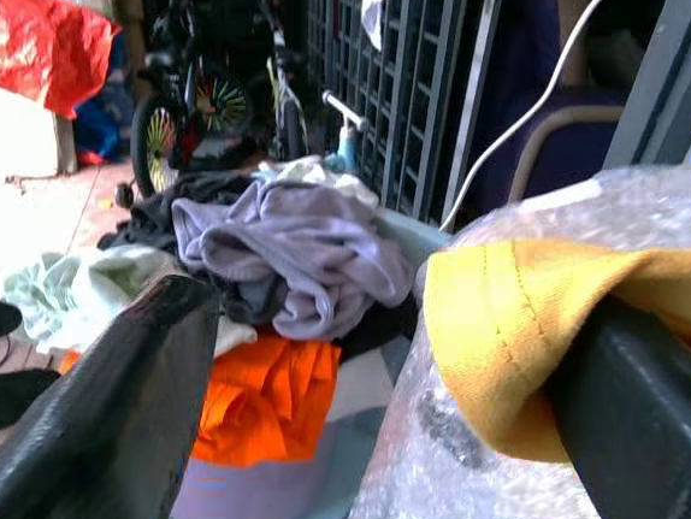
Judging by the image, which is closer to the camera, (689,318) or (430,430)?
(689,318)

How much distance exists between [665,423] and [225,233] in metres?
0.398

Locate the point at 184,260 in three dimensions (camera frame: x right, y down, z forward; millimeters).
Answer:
(-151, 1, 461)

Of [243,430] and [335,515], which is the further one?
[335,515]

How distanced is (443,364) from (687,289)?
0.037 m

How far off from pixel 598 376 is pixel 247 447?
1.244ft

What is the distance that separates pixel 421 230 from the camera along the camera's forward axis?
598 mm

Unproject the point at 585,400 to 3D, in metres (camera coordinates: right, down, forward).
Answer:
(0.036, 0.021, 0.075)

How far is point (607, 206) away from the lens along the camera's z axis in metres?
0.200

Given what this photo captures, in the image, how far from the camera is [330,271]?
1.468ft

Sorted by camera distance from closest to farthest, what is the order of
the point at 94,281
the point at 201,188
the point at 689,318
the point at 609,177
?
the point at 689,318, the point at 609,177, the point at 94,281, the point at 201,188

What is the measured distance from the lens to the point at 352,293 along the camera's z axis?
450mm

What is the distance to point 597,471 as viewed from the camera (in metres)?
0.073

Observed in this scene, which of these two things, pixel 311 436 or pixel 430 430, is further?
pixel 311 436

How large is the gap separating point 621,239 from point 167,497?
0.568 ft

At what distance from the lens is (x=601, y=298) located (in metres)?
0.074

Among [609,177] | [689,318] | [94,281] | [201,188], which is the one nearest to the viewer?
[689,318]

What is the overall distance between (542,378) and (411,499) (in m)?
0.192

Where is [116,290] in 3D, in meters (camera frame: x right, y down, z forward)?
(-0.183, 0.025, 0.391)

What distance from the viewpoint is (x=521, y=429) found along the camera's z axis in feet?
0.272

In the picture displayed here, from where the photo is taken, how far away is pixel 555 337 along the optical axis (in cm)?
7.1

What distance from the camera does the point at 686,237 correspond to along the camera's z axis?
0.550 feet
